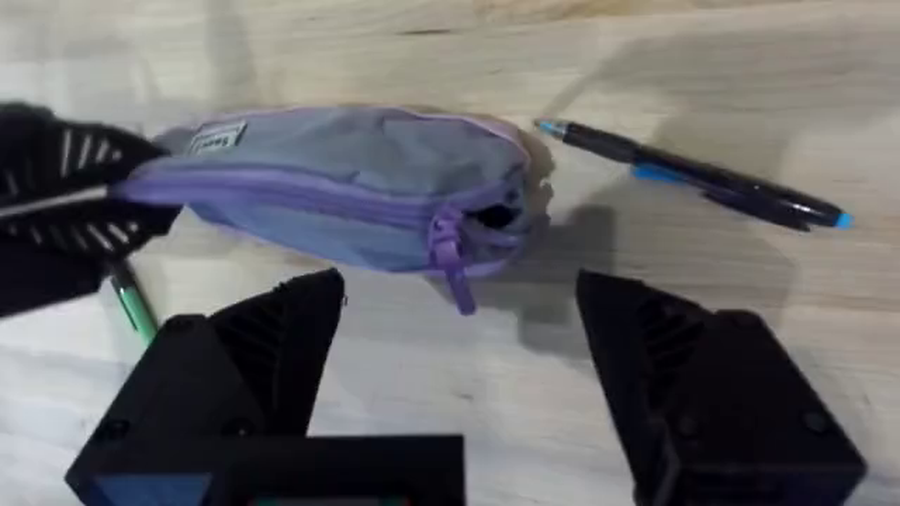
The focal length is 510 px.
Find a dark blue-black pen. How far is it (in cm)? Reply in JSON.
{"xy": [689, 174], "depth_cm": 24.6}
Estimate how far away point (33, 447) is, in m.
0.47
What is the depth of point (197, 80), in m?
0.33
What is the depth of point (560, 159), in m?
0.27
